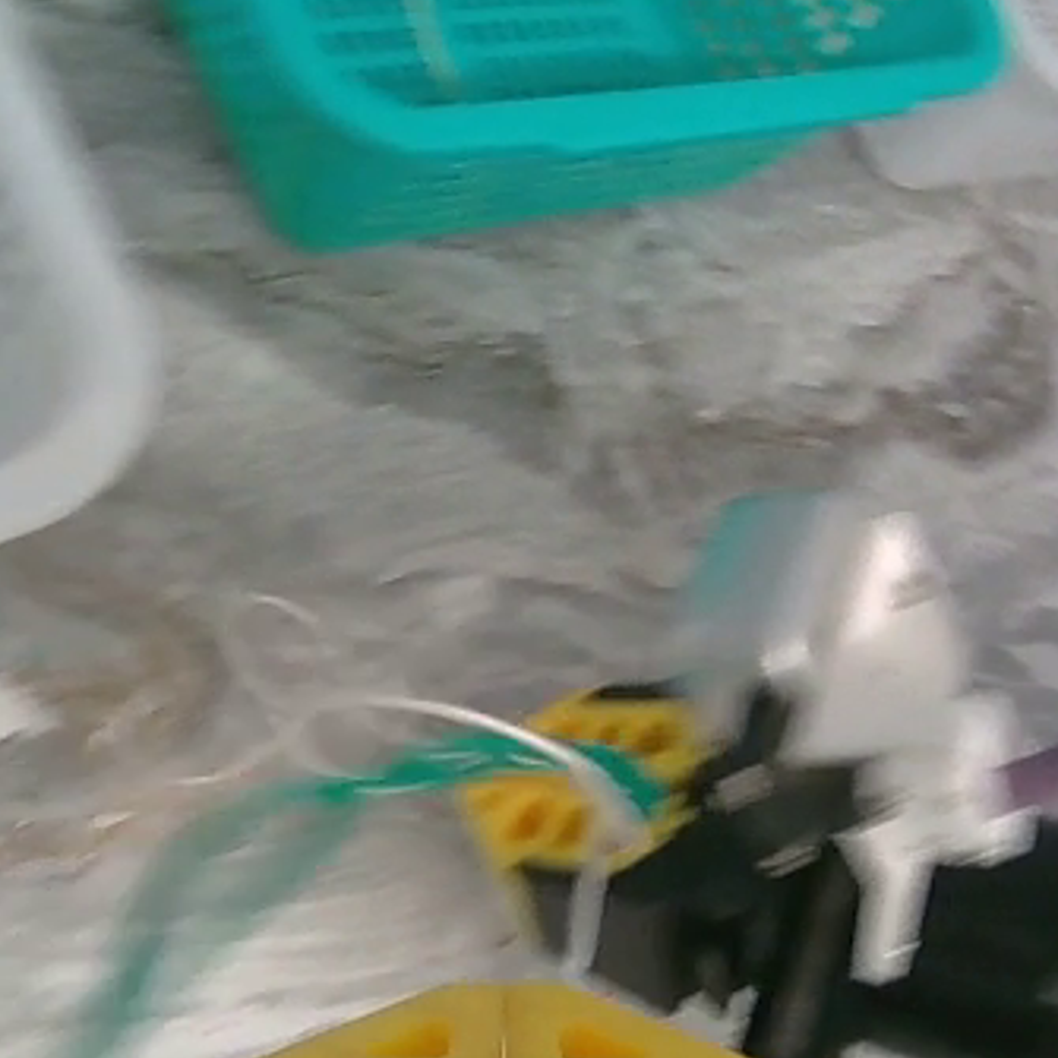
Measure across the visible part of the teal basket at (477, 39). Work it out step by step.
Actual span ≈ 25.5 cm
Opposite edges: (187, 39), (999, 39)
Apparent span = 999 − 187 = 812 px
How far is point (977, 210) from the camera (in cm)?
53.6
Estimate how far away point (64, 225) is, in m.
0.238
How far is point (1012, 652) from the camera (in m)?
0.452
